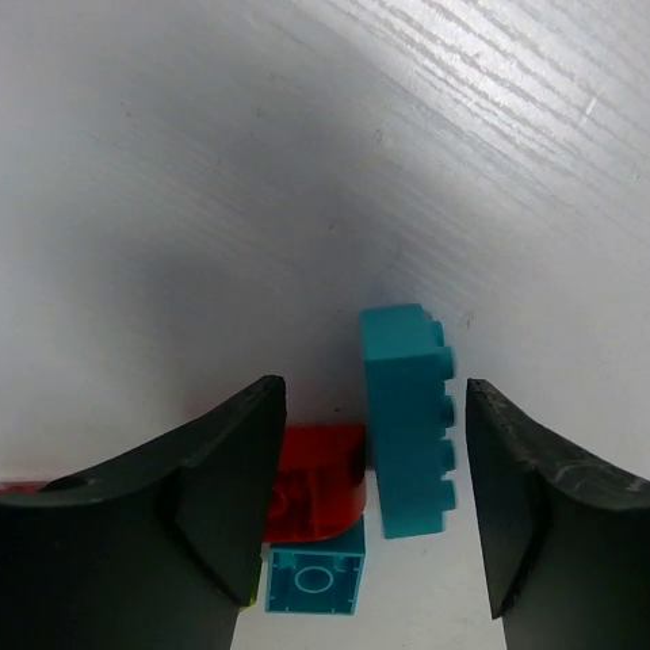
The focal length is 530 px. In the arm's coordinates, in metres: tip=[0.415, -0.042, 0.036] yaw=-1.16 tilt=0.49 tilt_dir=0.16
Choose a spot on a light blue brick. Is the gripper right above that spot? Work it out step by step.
Light blue brick: at (408, 427)
Where the gripper would land: (372, 389)
Offset right in the image: about 0.009 m
Offset up in the image: about -0.005 m
Image right, in the arm's axes = (cos(yaw), sin(yaw)) = (cos(-1.16), sin(-1.16)) = (0.399, -0.917)
Image up, in the arm's axes = (-sin(yaw), cos(yaw)) = (0.917, 0.399)
Move = offset right * image right + offset up * image up = 0.009 * (0.399, -0.917) + (-0.005) * (0.917, 0.399) = (-0.001, -0.010) m
New position = tip + move = (0.415, -0.042) + (-0.001, -0.010) = (0.414, -0.052) m
Length of the move = sqrt((-0.001)^2 + (-0.010)^2) = 0.010 m
Lined up (within 0.02 m)? 0.010 < 0.02, so yes
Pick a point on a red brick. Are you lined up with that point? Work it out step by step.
Red brick: at (314, 482)
Where the gripper would land: (372, 389)
Offset right in the image: about -0.018 m
Offset up in the image: about -0.033 m
Image right, in the arm's axes = (cos(yaw), sin(yaw)) = (cos(-1.16), sin(-1.16)) = (0.399, -0.917)
Image up, in the arm's axes = (-sin(yaw), cos(yaw)) = (0.917, 0.399)
Move = offset right * image right + offset up * image up = -0.018 * (0.399, -0.917) + (-0.033) * (0.917, 0.399) = (-0.037, 0.003) m
New position = tip + move = (0.415, -0.042) + (-0.037, 0.003) = (0.378, -0.039) m
Length of the move = sqrt((-0.037)^2 + 0.003^2) = 0.037 m
Lined up (within 0.02 m)? 0.037 >= 0.02, so no
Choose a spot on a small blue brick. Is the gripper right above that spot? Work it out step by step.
Small blue brick: at (314, 582)
Where the gripper would land: (372, 389)
Offset right in the image: about -0.021 m
Offset up in the image: about -0.078 m
Image right, in the arm's axes = (cos(yaw), sin(yaw)) = (cos(-1.16), sin(-1.16)) = (0.399, -0.917)
Image up, in the arm's axes = (-sin(yaw), cos(yaw)) = (0.917, 0.399)
Move = offset right * image right + offset up * image up = -0.021 * (0.399, -0.917) + (-0.078) * (0.917, 0.399) = (-0.080, -0.012) m
New position = tip + move = (0.415, -0.042) + (-0.080, -0.012) = (0.335, -0.054) m
Length of the move = sqrt((-0.080)^2 + (-0.012)^2) = 0.081 m
Lined up (within 0.02 m)? 0.081 >= 0.02, so no
